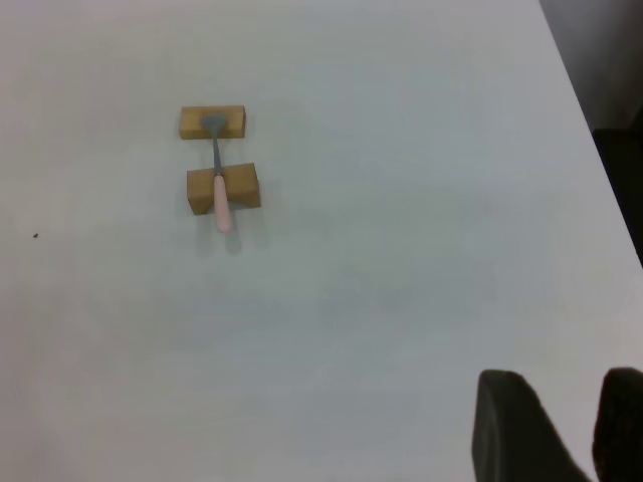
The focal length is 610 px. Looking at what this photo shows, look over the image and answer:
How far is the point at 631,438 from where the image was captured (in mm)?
116

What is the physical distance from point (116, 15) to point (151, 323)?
36.1 centimetres

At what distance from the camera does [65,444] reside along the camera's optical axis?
443 mm

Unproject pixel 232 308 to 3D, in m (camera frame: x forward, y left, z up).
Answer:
(0.493, 0.068, -0.051)

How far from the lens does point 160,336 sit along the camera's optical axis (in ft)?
1.58

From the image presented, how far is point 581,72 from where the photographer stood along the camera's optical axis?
92.0cm

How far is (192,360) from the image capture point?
472 millimetres

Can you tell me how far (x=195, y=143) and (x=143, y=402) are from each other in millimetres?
244

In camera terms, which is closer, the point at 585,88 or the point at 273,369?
the point at 273,369

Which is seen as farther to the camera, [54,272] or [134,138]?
[134,138]

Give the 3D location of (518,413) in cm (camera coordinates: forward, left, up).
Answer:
(10.2, -3.4, -2.8)

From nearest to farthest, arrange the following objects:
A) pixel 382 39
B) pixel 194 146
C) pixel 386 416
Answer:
pixel 386 416
pixel 194 146
pixel 382 39

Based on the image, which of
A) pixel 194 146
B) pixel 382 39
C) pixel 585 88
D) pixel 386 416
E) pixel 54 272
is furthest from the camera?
pixel 585 88

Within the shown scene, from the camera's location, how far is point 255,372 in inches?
18.41

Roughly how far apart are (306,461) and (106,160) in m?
0.32

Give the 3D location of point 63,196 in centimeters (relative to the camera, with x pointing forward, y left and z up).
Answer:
(54.6, 22.4, 4.4)

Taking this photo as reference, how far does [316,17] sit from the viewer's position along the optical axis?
65.6 cm

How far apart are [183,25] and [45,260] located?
0.961 feet

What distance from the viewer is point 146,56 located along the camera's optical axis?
0.63 m

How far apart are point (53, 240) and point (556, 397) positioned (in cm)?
42.4

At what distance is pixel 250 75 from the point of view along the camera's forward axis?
0.62 m

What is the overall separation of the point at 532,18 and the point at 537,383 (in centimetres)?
39.9

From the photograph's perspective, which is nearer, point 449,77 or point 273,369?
point 273,369
